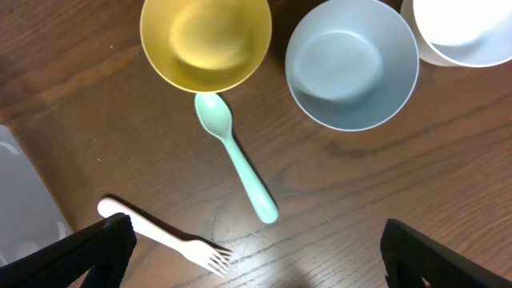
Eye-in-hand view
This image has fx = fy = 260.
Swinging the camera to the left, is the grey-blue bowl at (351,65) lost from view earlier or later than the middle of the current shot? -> Earlier
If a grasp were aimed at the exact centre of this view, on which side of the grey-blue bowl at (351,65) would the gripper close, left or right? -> Left
